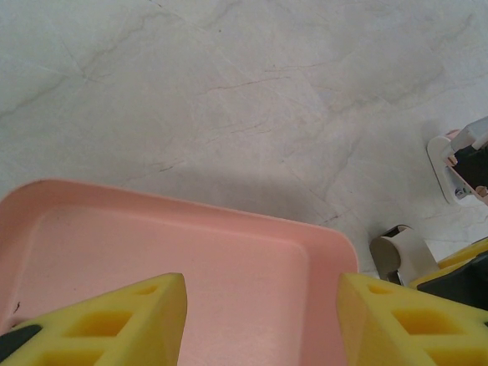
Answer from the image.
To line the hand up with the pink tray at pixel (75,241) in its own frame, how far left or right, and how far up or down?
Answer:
98 millimeters left / 39 millimeters down.
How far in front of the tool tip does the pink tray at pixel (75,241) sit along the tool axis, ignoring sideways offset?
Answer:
70 millimeters.
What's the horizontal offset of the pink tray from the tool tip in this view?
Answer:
98 millimeters left.
